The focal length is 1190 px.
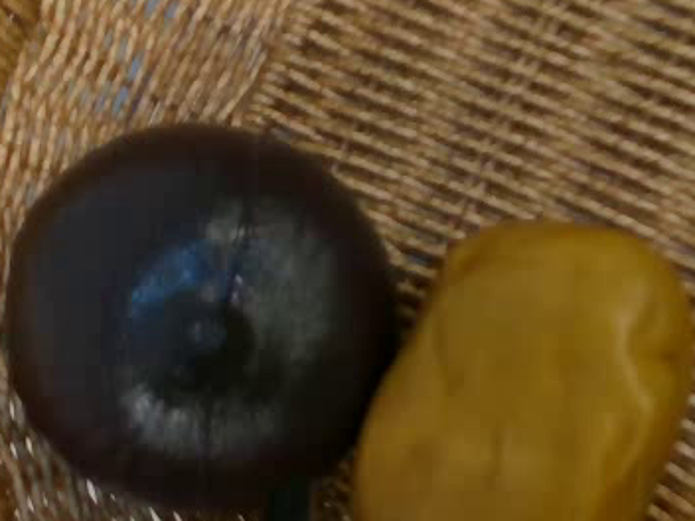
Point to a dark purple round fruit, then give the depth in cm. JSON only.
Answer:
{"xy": [194, 314], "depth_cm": 22.3}

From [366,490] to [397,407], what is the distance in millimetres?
18

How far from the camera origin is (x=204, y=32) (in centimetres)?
29.4

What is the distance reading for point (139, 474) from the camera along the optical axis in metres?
0.229

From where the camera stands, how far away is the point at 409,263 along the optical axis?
281 millimetres

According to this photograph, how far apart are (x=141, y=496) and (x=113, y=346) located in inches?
1.29

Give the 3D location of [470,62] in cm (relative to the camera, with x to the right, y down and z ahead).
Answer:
(2.9, -4.7, 28.5)

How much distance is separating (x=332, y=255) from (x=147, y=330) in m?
0.039

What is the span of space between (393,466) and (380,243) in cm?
4.9

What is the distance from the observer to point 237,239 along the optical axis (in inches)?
8.91

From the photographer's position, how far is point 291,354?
0.228 meters

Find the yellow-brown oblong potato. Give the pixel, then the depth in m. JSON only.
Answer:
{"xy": [520, 441], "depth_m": 0.220}

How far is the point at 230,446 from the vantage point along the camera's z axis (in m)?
0.227

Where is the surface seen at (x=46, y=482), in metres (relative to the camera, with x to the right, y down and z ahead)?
(-0.065, 0.048, 0.256)

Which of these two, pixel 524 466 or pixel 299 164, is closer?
pixel 524 466

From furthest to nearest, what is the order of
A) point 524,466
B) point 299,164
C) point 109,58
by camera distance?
point 109,58, point 299,164, point 524,466

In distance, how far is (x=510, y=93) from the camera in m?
0.280

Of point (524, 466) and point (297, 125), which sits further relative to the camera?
point (297, 125)

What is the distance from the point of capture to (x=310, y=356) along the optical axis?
0.753ft
